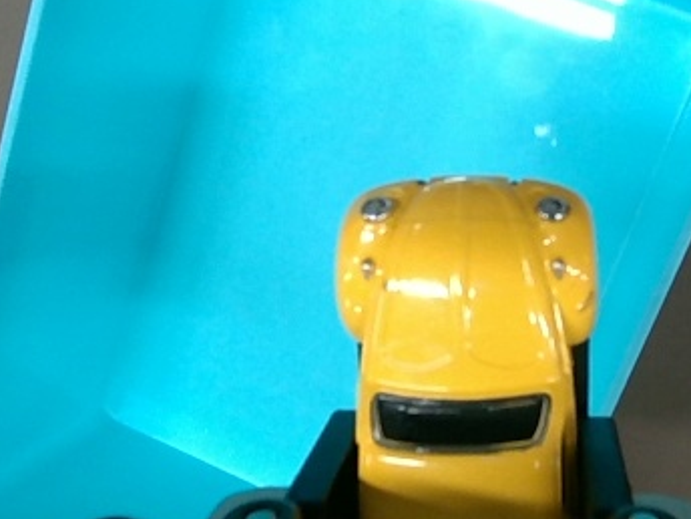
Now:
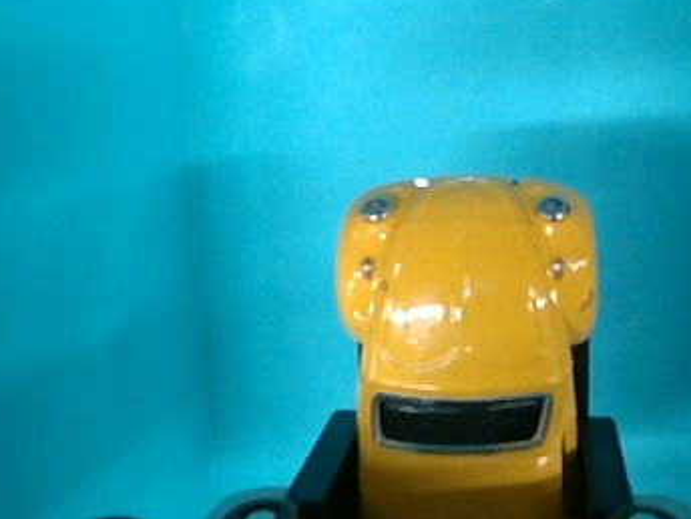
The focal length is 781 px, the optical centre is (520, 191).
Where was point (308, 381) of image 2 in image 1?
[217, 269]
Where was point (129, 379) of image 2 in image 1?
[101, 215]
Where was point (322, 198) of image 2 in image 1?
[266, 148]
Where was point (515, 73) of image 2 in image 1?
[412, 107]
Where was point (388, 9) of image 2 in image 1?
[346, 41]
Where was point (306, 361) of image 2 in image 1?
[220, 254]
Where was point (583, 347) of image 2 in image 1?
on the gripper
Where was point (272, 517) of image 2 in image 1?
on the gripper
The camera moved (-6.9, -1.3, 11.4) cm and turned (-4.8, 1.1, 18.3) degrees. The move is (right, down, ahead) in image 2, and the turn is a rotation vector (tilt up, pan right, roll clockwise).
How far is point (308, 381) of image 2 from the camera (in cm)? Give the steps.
In image 1: (217, 269)
Lens distortion: small
Corrected for the turn = (217, 269) rotated by (4.8, -1.1, -18.3) degrees = (232, 298)
Parallax in y = 298 - 381 = -83 px
Pixels from centre = 298 - 191 = 107 px
Depth = (focal length · move down - pixels from centre · move ahead) / parallax = (781 · (-1.3) - 107 · 11.4) / (-83) = (-1015.3 - 1219.8) / (-83) = -2235.1 / (-83) = 26.9 cm
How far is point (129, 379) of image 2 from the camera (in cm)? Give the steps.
In image 1: (101, 215)
Lens distortion: small
Corrected for the turn = (101, 215) rotated by (4.8, -1.1, -18.3) degrees = (103, 284)
Parallax in y = 284 - 379 = -95 px
Pixels from centre = 284 - 191 = 93 px
Depth = (focal length · move down - pixels from centre · move ahead) / parallax = (781 · (-1.3) - 93 · 11.4) / (-95) = (-1015.3 - 1060.2) / (-95) = -2075.5 / (-95) = 21.8 cm
